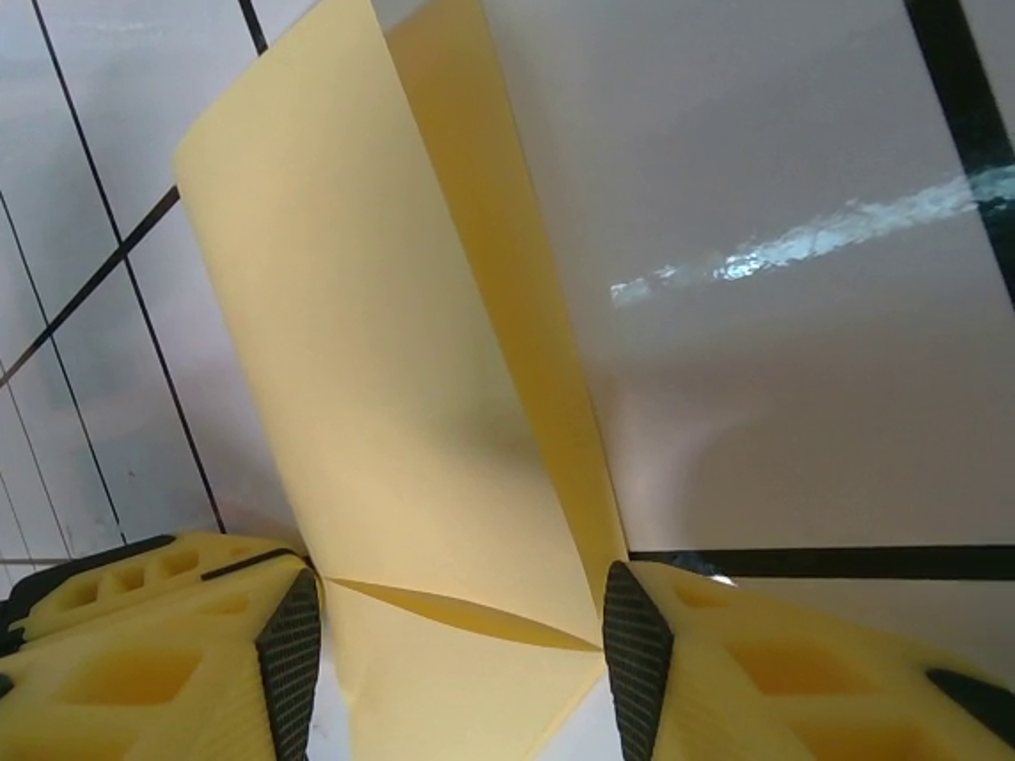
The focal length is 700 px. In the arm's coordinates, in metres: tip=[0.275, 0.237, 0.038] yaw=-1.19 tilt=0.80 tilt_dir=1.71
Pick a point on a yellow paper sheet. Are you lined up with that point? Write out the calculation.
Yellow paper sheet: pixel (409, 463)
Where the gripper would land if lowered straight down: (558, 538)
Error right in the image ≈ -0.034 m
Error up in the image ≈ 0.002 m
Image right, in the arm's axes = (cos(yaw), sin(yaw)) = (cos(-1.19), sin(-1.19)) = (0.372, -0.928)
Image up, in the arm's axes = (-sin(yaw), cos(yaw)) = (0.928, 0.372)
Move = error right · image right + error up · image up = -0.034 · (0.372, -0.928) + 0.002 · (0.928, 0.372) = (-0.011, 0.032) m
New position = tip + move = (0.275, 0.237) + (-0.011, 0.032) = (0.264, 0.269) m
Distance to move = √((-0.011)² + 0.032²) = 0.034 m
Lined up (within 0.02 m)? 0.034 ≥ 0.02, so no
